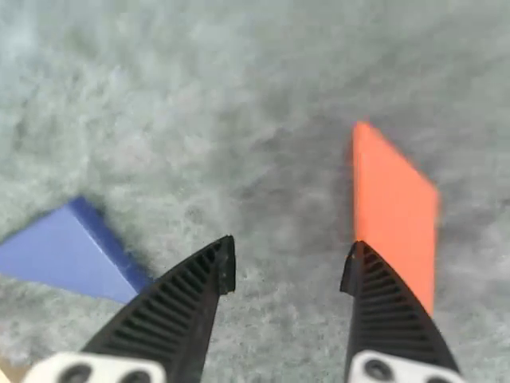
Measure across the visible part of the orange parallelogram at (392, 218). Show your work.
Actual size ≈ 3.0 cm
Edges: (353, 220), (437, 217)
Apparent size = √((437 − 353)² + (220 − 217)²) = 84 px
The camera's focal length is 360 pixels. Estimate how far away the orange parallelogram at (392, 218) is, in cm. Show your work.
Depth = focal length × actual size / apparent size = 360 × 3.0 / 84 = 12.9 cm
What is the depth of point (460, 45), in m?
0.11
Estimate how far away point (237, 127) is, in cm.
12.0
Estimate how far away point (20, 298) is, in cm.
13.6
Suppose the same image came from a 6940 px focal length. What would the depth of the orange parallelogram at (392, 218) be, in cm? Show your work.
Depth = focal length × actual size / apparent size = 6940 × 3.0 / 84 = 247.9 cm
